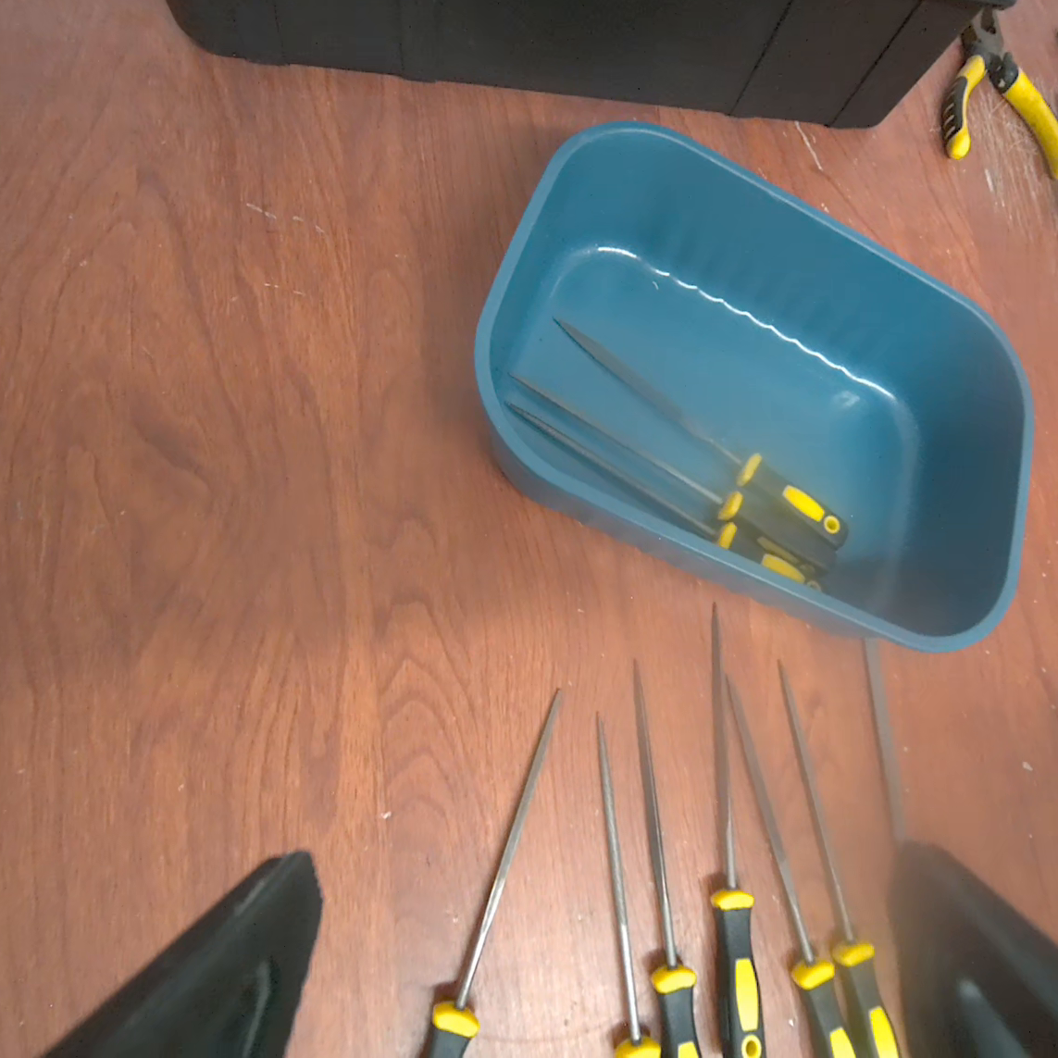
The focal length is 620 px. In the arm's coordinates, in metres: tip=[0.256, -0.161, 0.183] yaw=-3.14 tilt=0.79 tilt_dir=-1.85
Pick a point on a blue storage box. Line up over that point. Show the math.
Blue storage box: at (836, 366)
Going straight down, the gripper lands at: (498, 765)
Gap right in the image ≈ 0.175 m
Gap up in the image ≈ 0.192 m
Image right, in the arm's axes = (cos(yaw), sin(yaw)) = (cos(-3.14), sin(-3.14)) = (-1.000, -0.002)
Image up, in the arm's axes = (-sin(yaw), cos(yaw)) = (0.002, -1.000)
Move = gap right * image right + gap up * image up = 0.175 * (-1.000, -0.002) + 0.192 * (0.002, -1.000) = (-0.175, -0.192) m
New position = tip + move = (0.256, -0.161) + (-0.175, -0.192) = (0.081, -0.353) m
Distance to move = sqrt((-0.175)^2 + (-0.192)^2) = 0.260 m
Lined up to begin with (within 0.02 m)? 0.260 >= 0.02, so no
